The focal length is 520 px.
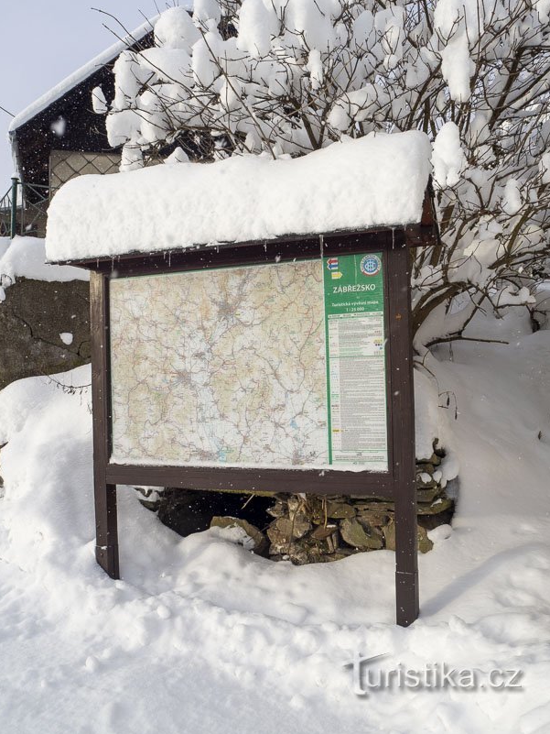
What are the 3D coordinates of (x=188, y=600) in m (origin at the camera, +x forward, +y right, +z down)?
(3.44, -0.58, 1.55)

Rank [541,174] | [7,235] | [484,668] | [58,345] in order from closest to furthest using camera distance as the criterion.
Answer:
[484,668] → [541,174] → [58,345] → [7,235]

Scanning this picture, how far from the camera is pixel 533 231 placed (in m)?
4.37

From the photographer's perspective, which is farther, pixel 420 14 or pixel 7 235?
pixel 7 235

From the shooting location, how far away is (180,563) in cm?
404

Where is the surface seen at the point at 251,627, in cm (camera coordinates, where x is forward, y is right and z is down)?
(317, -15, 159)

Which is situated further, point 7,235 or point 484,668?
point 7,235

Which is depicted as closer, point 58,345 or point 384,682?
point 384,682

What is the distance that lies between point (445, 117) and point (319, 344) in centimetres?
263

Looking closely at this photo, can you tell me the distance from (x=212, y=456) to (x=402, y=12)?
360 centimetres

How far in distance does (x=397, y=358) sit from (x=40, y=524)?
121 inches

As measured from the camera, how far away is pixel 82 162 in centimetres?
988

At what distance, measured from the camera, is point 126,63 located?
189 inches

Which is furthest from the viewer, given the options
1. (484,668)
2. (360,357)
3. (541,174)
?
(541,174)

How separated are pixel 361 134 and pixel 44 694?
4.53 m

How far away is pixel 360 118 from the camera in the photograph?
13.8 feet

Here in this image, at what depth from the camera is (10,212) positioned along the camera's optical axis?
795 cm

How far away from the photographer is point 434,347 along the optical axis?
6.04 m

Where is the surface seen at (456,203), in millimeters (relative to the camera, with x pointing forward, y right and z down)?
(4413, 1525, -1371)

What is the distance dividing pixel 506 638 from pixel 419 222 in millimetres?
2288

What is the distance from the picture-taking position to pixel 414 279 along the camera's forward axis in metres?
4.72

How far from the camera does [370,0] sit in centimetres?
458

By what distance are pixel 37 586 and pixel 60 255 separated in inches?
93.2
